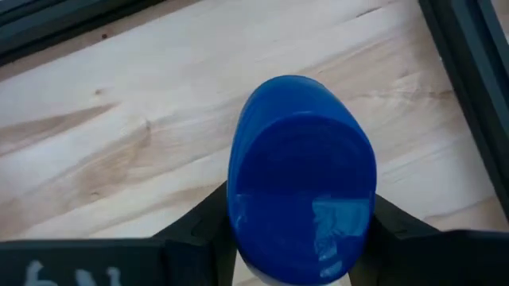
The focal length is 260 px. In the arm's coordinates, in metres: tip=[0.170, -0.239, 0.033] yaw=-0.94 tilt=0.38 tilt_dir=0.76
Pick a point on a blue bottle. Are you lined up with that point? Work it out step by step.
Blue bottle: pixel (303, 169)
Spot straight below the gripper: (282, 188)
Gap right in the picture ≈ 0.003 m
Gap up in the picture ≈ 0.011 m
Picture right, in the arm's axes = (cos(yaw), sin(yaw)) = (cos(-0.94), sin(-0.94)) = (0.590, -0.808)
Picture up, in the arm's axes = (-sin(yaw), cos(yaw)) = (0.808, 0.590)
Move = gap right × picture right + gap up × picture up = 0.003 × (0.590, -0.808) + 0.011 × (0.808, 0.590) = (0.011, 0.004) m
Target = tip + move = (0.170, -0.239) + (0.011, 0.004) = (0.181, -0.235) m
Length of the move = √(0.011² + 0.004²) = 0.012 m
Lined up (within 0.02 m)? 0.012 < 0.02, so yes
